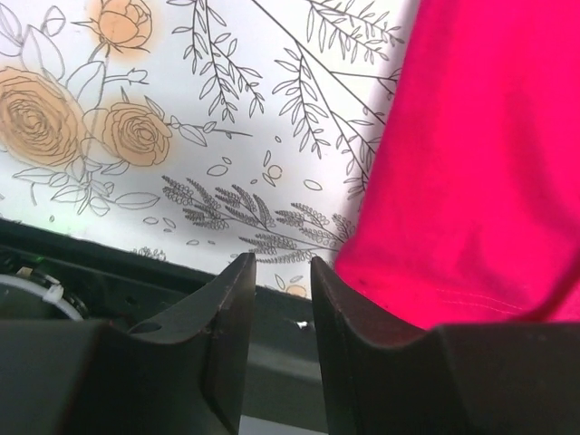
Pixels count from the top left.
[INFO] L/R of the red cloth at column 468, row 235 w.r.t. gripper: Right.
